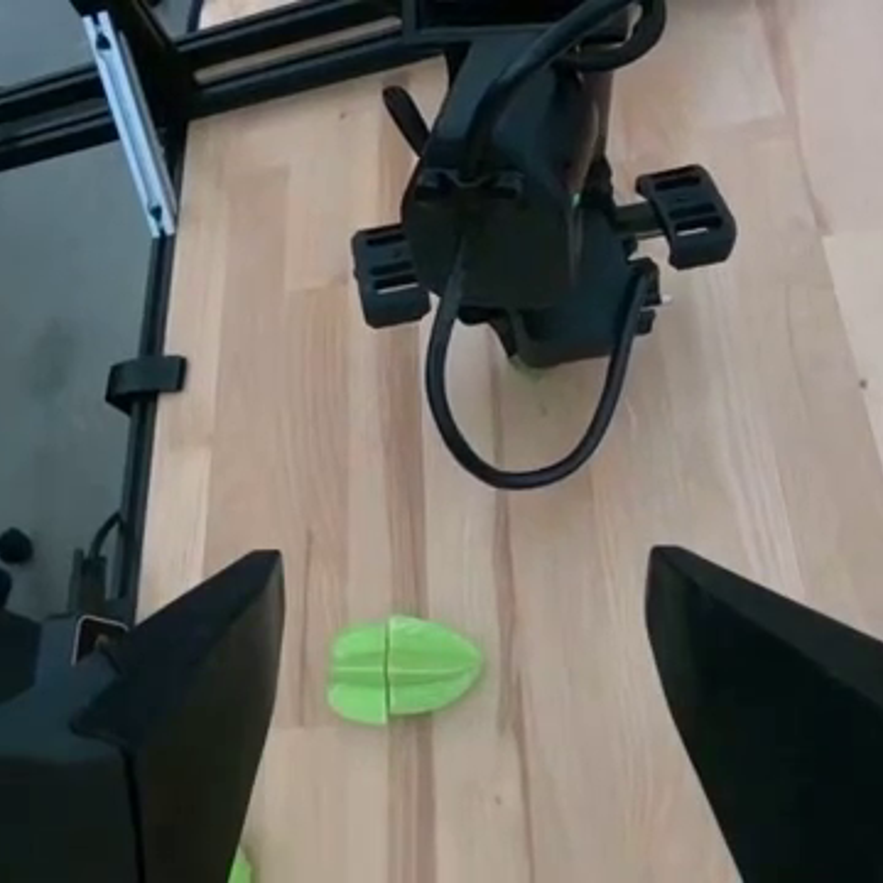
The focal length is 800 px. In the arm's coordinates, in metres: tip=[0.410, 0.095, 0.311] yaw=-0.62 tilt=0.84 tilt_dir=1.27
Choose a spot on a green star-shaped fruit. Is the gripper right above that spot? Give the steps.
Green star-shaped fruit: at (405, 668)
Going straight down, the gripper lands at: (616, 740)
Gap right in the image ≈ -0.093 m
Gap up in the image ≈ 0.033 m
Image right, in the arm's axes = (cos(yaw), sin(yaw)) = (cos(-0.62), sin(-0.62)) = (0.814, -0.581)
Image up, in the arm's axes = (-sin(yaw), cos(yaw)) = (0.581, 0.814)
Move = gap right × image right + gap up × image up = -0.093 × (0.814, -0.581) + 0.033 × (0.581, 0.814) = (-0.057, 0.081) m
New position = tip + move = (0.410, 0.095) + (-0.057, 0.081) = (0.353, 0.176) m
Length of the move = √((-0.057)² + 0.081²) = 0.099 m
Lined up (within 0.02 m)? 0.099 ≥ 0.02, so no
